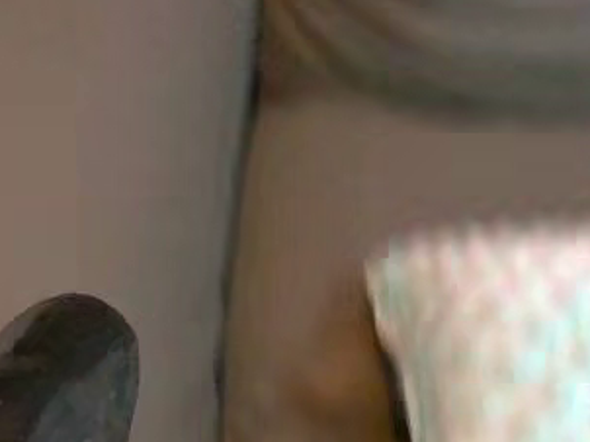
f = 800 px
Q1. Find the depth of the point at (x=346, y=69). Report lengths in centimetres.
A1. The point at (x=346, y=69) sits about 56.2 cm away.

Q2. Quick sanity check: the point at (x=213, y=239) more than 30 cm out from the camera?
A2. Yes.

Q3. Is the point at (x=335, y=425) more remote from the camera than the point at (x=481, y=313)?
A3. Yes.

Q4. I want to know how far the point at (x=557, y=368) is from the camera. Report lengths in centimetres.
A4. Approximately 28.6 cm.

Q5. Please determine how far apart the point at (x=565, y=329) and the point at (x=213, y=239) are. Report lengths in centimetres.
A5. Close to 18.1 cm.

